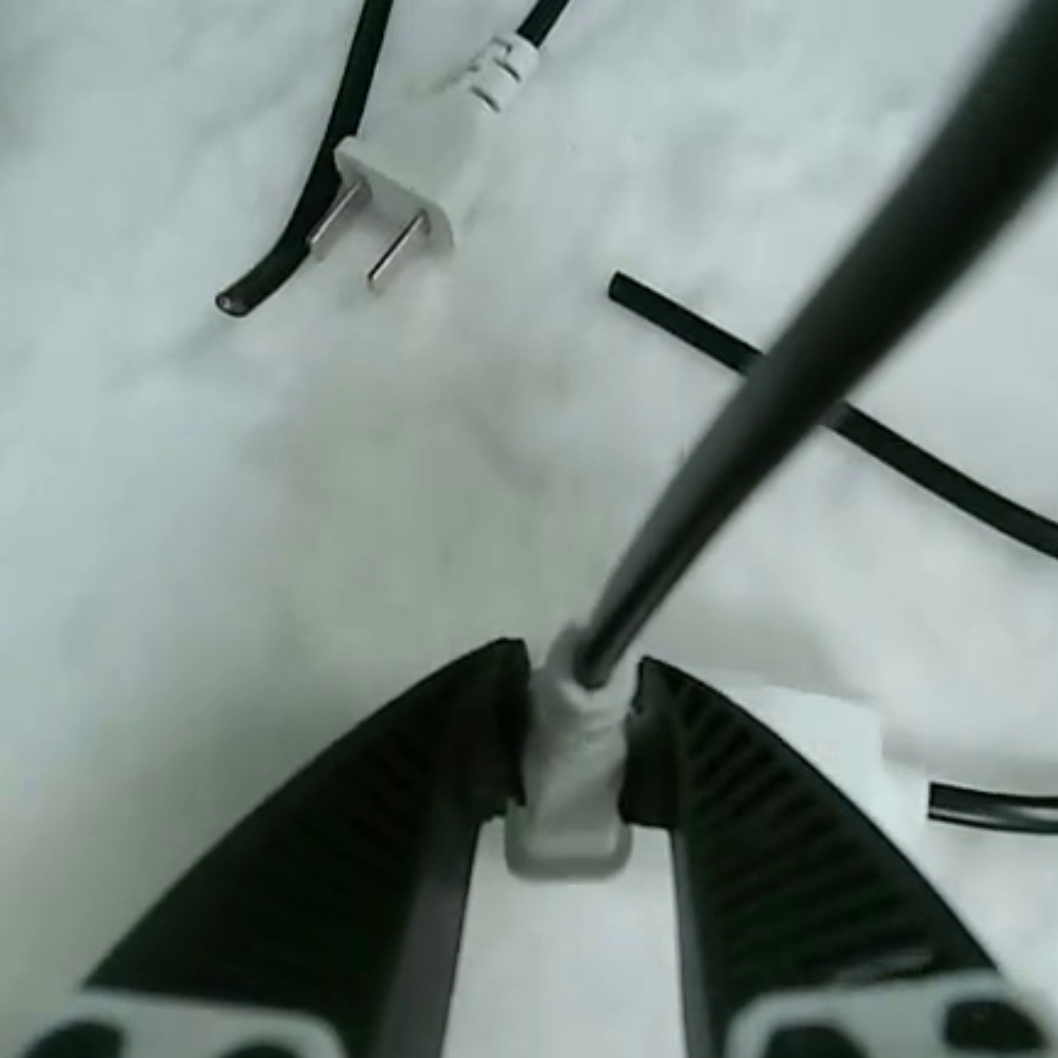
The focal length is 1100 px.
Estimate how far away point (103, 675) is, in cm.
17.5
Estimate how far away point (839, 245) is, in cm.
18.9
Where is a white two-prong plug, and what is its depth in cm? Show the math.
Position in the image: (419, 169)
Edges: (373, 131), (483, 179)
Apparent span = sqrt((483 - 373)**2 + (179 - 131)**2) = 120 px
True span ~ 2.1 cm
Distance = focal length * true span / apparent span = 1100 * 2.1 / 120 = 19.2 cm
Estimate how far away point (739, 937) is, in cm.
9.0
